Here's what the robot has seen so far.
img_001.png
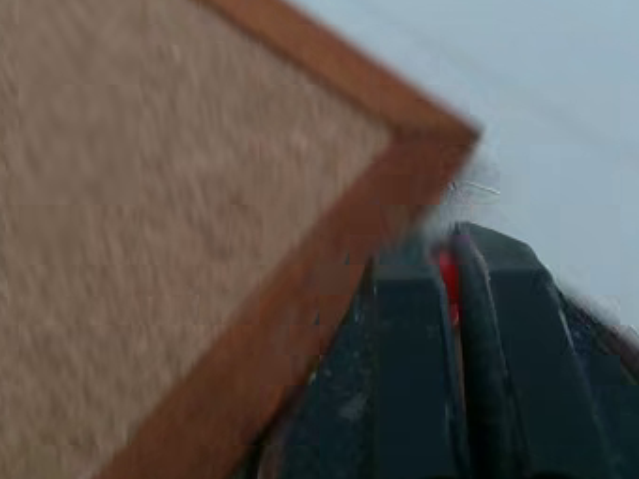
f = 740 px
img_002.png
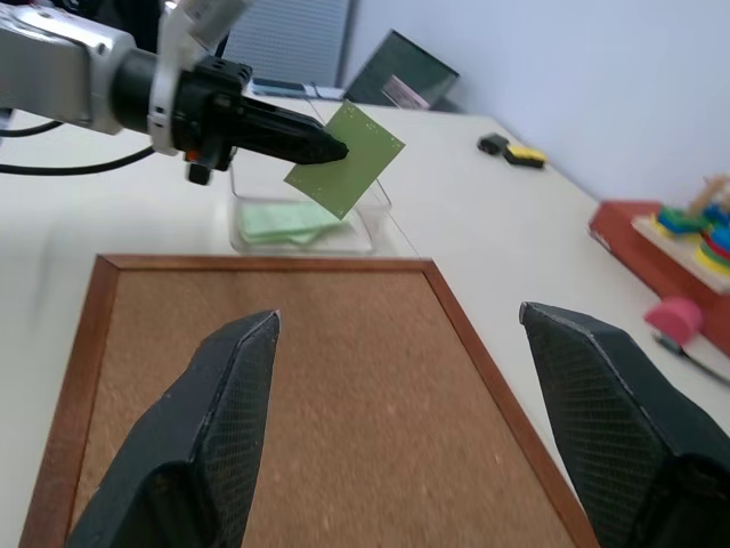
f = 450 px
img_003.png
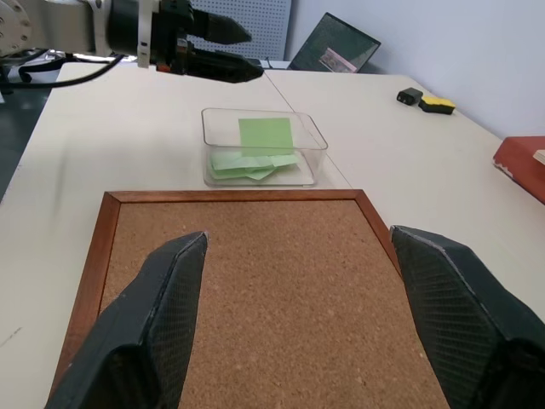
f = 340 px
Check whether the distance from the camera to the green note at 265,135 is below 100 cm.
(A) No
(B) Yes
(B) Yes
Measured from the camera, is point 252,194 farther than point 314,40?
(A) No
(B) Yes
(A) No
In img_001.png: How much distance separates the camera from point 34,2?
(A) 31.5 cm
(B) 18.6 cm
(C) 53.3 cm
(B) 18.6 cm
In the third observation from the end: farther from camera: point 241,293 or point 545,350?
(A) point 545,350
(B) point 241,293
(B) point 241,293
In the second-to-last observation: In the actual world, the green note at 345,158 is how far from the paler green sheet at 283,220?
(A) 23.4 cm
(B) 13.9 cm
(B) 13.9 cm
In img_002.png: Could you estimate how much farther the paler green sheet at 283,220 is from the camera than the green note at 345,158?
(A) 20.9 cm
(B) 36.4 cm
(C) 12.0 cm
(C) 12.0 cm
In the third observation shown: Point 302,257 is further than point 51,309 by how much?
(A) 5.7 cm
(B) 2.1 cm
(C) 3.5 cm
(A) 5.7 cm
